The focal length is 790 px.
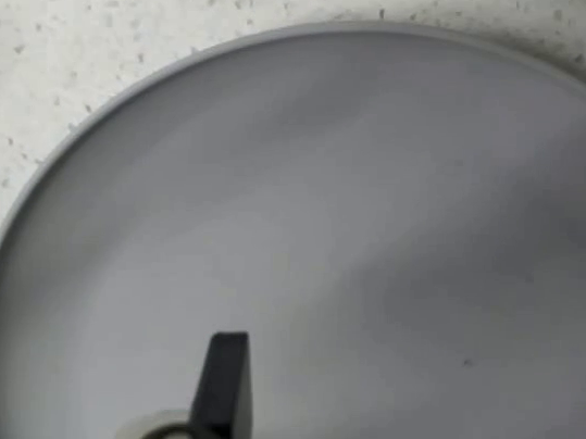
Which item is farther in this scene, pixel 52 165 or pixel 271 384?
pixel 271 384

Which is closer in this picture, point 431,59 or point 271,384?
point 431,59

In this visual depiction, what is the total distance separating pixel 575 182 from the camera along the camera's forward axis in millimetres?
251

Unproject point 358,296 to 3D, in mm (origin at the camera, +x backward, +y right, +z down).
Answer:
(-270, 22, 26)

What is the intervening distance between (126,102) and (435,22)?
96 mm

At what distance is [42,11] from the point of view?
0.249m

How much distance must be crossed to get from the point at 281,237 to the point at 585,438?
0.134 metres

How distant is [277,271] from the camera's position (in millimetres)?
269

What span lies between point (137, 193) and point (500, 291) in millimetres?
125

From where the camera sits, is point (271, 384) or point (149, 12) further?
point (271, 384)

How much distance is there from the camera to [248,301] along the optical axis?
273 millimetres

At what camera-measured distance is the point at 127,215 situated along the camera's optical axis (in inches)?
10.38

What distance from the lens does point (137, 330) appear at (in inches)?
10.98

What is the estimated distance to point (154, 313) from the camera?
0.907 feet

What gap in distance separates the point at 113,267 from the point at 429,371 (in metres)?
0.116

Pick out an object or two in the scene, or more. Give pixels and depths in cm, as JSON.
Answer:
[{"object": "bare plate", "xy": [351, 215], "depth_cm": 26.1}]

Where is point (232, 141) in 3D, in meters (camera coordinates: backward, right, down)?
(-0.254, -0.019, -0.024)

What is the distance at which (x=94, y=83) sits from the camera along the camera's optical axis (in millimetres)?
255
